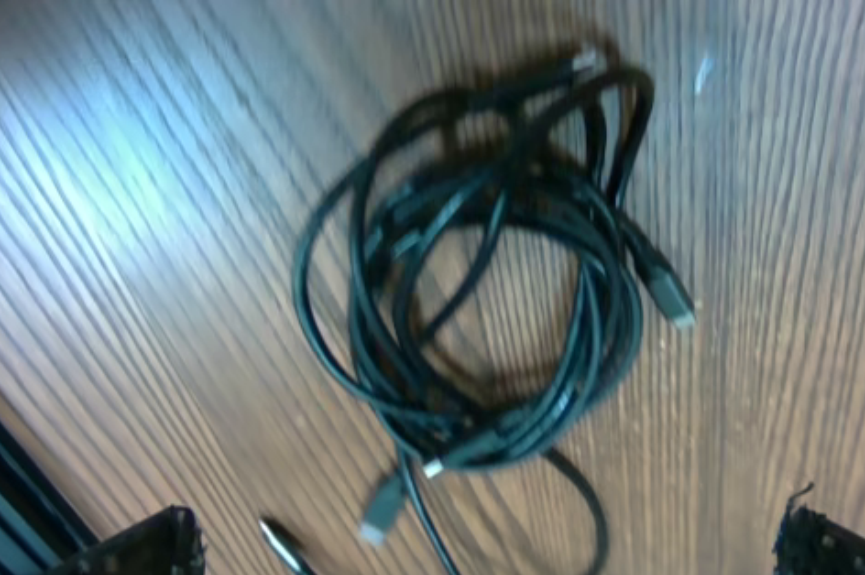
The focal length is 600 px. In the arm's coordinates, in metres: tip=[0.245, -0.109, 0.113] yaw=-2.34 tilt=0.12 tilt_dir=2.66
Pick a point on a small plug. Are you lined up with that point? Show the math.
Small plug: at (389, 497)
Where the gripper would land: (480, 235)
Offset right in the image ~ -0.042 m
Offset up in the image ~ -0.128 m
Image right, in the arm's axes = (cos(yaw), sin(yaw)) = (cos(-2.34), sin(-2.34)) = (-0.696, -0.718)
Image up, in the arm's axes = (-sin(yaw), cos(yaw)) = (0.718, -0.696)
Move = offset right * image right + offset up * image up = -0.042 * (-0.696, -0.718) + (-0.128) * (0.718, -0.696) = (-0.063, 0.119) m
Goal = tip + move = (0.245, -0.109) + (-0.063, 0.119) = (0.182, 0.010) m
Length of the move = sqrt((-0.063)**2 + 0.119**2) = 0.135 m
Lined up (within 0.02 m)? 0.135 >= 0.02, so no
